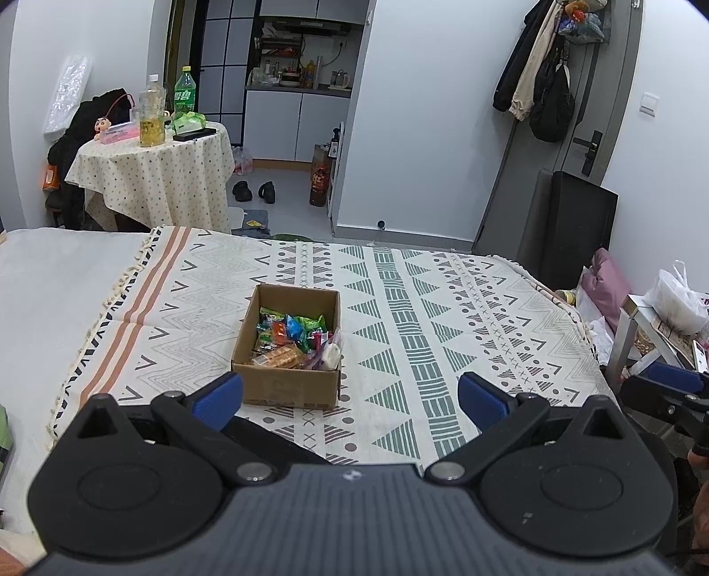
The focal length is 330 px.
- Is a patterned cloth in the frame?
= Yes.
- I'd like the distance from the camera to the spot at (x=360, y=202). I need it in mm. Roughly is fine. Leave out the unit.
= 1817
